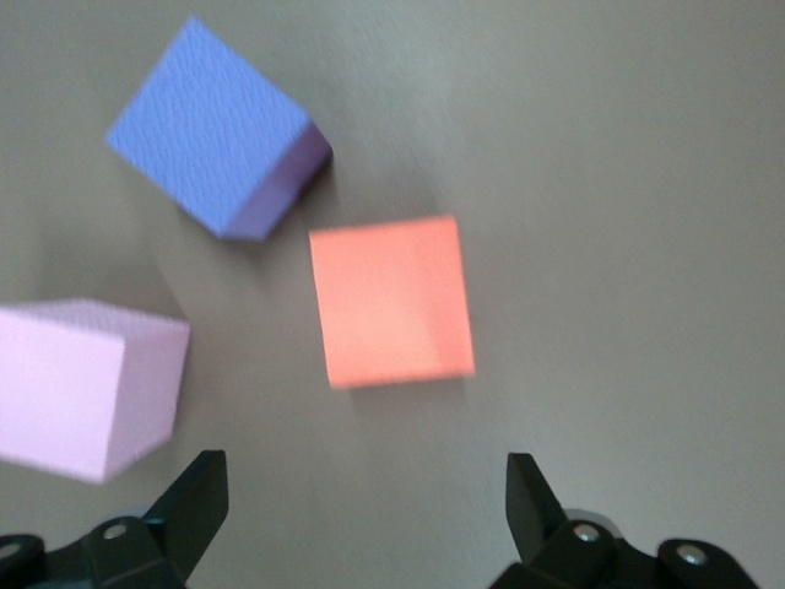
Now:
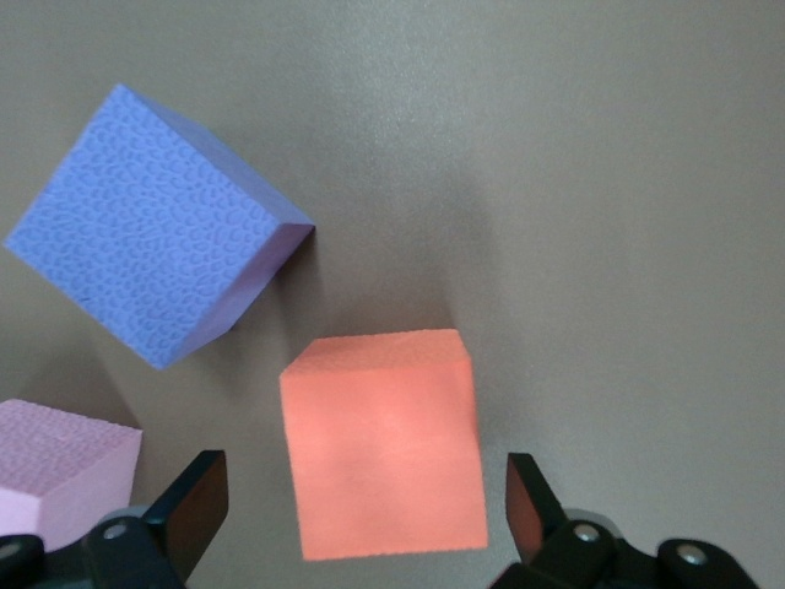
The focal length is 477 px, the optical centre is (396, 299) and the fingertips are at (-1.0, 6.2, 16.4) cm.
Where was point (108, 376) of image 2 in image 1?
[163, 278]
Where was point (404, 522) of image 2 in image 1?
[408, 352]
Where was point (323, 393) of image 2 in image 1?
[344, 250]
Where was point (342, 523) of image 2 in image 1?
[360, 352]
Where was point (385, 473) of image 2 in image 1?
[393, 311]
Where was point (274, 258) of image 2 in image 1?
[302, 164]
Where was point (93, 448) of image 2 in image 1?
[154, 327]
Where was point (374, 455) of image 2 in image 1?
[385, 296]
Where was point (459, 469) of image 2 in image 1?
[451, 307]
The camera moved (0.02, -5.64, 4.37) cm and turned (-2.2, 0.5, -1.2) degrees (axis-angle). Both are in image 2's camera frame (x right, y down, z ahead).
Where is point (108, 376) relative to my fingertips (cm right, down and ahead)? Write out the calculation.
In image 1: (163, 278)
Lens distortion: small
Without the rotation = (163, 278) rotated by (2.2, -0.5, 1.2) degrees = (158, 255)
Disparity in y = 255 − 376 = -121 px
Pixels from centre = 255 − 299 = -44 px
Depth = (focal length × move down − pixels from centre × move ahead) / disparity = (477 × (-5.64) − (-44) × 4.37) / (-121) = (-2690.28 − (-192.28)) / (-121) = -2498 / (-121) = 20.6 cm
Right of the camera = (x − centre x) × depth / focal length = (108 − 396) × 20.6 / 477 = -12.4 cm
Down from the camera = (y − centre y) × depth / focal length = (376 − 299) × 20.6 / 477 = 3.3 cm
Offset = (right, down, depth) − fingertips = (-12.4, 3.3, 20.6) − (-1.0, 6.2, 16.4) = (-11.4, -2.9, 4.2) cm
Between the fingers? no
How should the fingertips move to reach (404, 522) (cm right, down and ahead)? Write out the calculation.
In image 1: (408, 352)
Lens distortion: small
Without the rotation = (408, 352) rotated by (2.2, -0.5, 1.2) degrees = (403, 334)
Disparity in y = 334 − 522 = -188 px
Pixels from centre = 334 − 299 = 35 px
Depth = (focal length × move down − pixels from centre × move ahead) / disparity = (477 × (-5.64) − 35 × 4.37) / (-188) = (-2690.28 − 152.95) / (-188) = -2843.23 / (-188) = 15.1 cm
Right of the camera = (x − centre x) × depth / focal length = (404 − 396) × 15.1 / 477 = 0.3 cm
Down from the camera = (y − centre y) × depth / focal length = (522 − 299) × 15.1 / 477 = 7.1 cm
Offset = (right, down, depth) − fingertips = (0.3, 7.1, 15.1) − (-1.0, 6.2, 16.4) = (1.3, 0.9, -1.3) cm
Between the fingers? yes
